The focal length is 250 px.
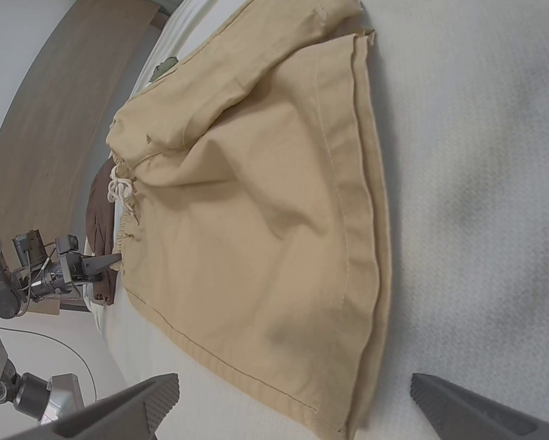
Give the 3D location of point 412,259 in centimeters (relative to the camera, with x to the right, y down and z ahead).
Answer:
(5.5, 1.5, 8.9)

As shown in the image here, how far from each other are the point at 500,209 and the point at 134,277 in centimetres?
41.6

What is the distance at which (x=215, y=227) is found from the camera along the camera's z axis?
0.208m

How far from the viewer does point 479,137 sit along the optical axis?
79mm

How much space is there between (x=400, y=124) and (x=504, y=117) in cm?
4.6

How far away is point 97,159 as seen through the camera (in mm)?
899

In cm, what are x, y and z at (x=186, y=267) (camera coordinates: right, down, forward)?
(-8.6, 4.4, 23.2)

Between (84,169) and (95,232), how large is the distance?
497 mm

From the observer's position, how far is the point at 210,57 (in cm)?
31.6

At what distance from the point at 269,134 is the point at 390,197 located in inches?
3.15

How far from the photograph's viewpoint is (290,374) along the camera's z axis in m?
0.116

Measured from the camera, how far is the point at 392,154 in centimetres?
10.7

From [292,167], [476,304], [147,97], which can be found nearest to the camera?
[476,304]

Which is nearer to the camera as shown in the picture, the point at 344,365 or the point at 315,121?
the point at 344,365

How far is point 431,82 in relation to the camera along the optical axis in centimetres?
9.8

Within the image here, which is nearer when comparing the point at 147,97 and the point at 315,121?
the point at 315,121

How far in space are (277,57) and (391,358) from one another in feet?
0.556

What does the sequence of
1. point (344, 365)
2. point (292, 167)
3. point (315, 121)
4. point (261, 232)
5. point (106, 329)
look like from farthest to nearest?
point (106, 329)
point (261, 232)
point (292, 167)
point (315, 121)
point (344, 365)

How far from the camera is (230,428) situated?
0.456ft

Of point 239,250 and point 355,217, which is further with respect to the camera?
point 239,250

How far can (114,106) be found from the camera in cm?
94.5

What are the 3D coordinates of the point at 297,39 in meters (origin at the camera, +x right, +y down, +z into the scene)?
(0.012, -0.108, 0.135)

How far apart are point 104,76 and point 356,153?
1.269m
